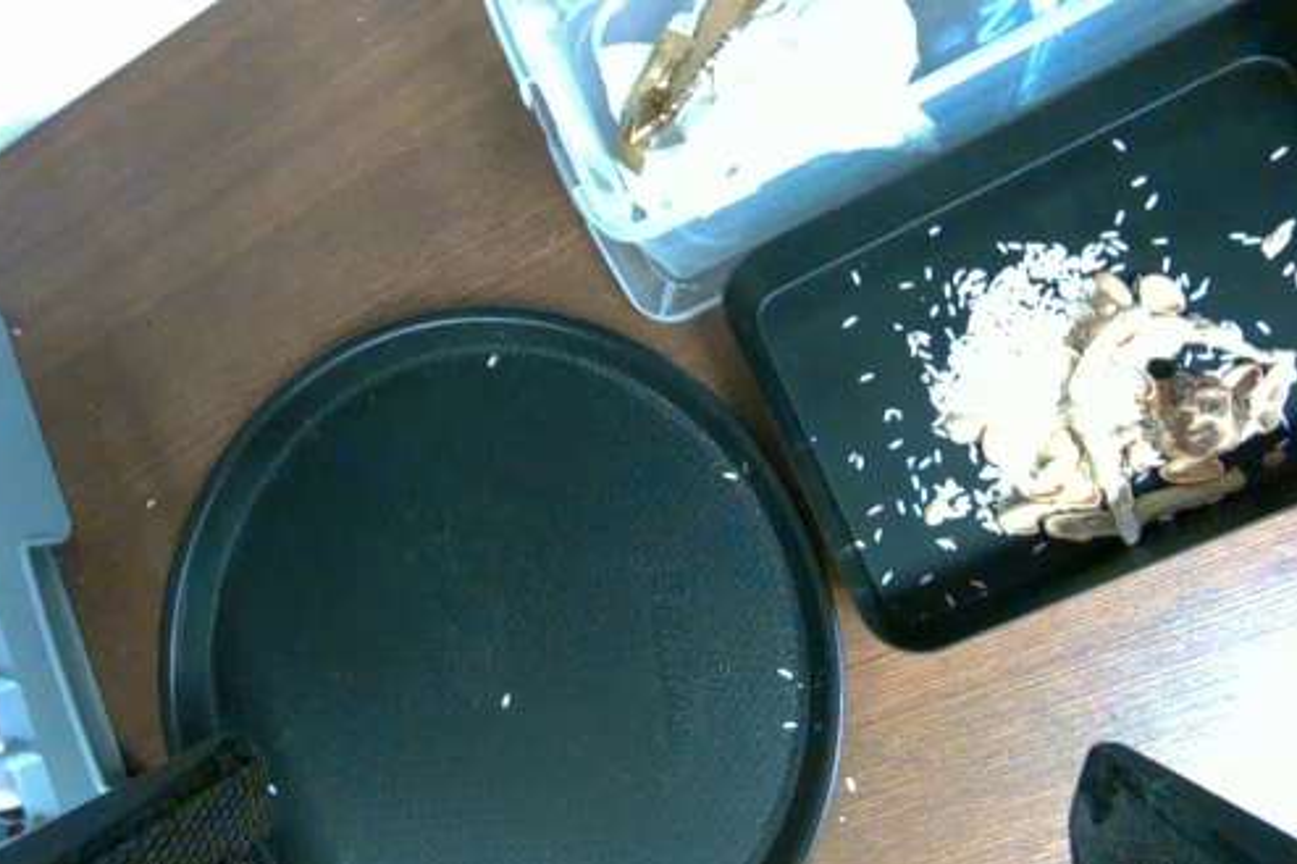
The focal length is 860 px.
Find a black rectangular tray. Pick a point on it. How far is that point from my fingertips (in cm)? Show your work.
Where the fingertips would meet: pixel (663, 783), depth ≈ 9.5 cm
Black rectangular tray: pixel (1282, 77), depth ≈ 36.3 cm
Ahead = object depth - fingertip depth = 36.3 - 9.5 = 26.8 cm
Right of the fingertips ≈ 26.6 cm
Down from the fingertips ≈ -20.4 cm
Straight-line distance = √(ahead² + right² + down²) = √(26.8² + 26.6² + (-20.4)²) = 42.9 cm
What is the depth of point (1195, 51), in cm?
36.2
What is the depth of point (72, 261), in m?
0.519
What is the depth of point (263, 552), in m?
0.468
